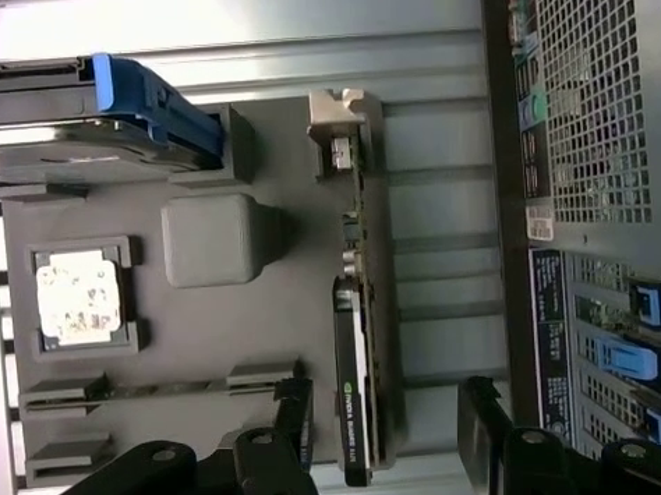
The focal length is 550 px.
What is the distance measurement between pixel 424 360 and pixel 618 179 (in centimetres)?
16.6

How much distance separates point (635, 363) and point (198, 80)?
0.265m

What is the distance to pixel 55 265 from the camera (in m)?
0.306

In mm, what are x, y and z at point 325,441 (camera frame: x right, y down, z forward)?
(-2, 112, 322)

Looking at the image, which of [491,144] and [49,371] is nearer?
[491,144]

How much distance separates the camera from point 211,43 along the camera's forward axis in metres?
0.317

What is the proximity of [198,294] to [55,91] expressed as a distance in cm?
17.2

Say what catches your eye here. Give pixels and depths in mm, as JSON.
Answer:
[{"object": "gpu", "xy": [356, 374], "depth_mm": 241}, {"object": "open computer case", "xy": [604, 95], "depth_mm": 197}, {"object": "grey holder tray", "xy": [200, 338], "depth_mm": 322}, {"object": "plain grey block", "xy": [209, 239], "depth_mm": 176}, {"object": "square processor chip", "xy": [78, 296], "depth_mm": 306}]

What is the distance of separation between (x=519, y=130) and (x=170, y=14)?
210mm

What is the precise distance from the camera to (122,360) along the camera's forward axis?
1.060 ft

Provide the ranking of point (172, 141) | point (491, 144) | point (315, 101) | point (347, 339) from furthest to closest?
point (491, 144) → point (347, 339) → point (172, 141) → point (315, 101)

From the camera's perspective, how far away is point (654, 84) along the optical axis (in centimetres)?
16.1

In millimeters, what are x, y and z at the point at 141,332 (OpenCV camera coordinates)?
(-106, 48, 317)

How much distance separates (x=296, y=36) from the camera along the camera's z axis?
31.4 cm

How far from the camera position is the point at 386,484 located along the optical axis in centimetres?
32.8

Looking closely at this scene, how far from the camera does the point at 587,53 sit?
205 mm

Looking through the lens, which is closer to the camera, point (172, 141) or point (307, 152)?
point (172, 141)

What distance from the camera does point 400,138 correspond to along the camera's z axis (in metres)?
0.314
